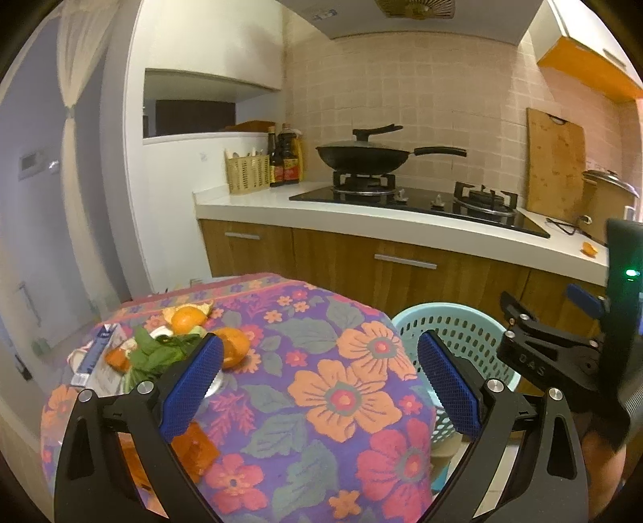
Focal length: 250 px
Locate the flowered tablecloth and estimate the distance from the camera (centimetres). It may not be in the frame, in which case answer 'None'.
column 322, row 362, 29.3 centimetres

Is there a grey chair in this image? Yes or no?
no

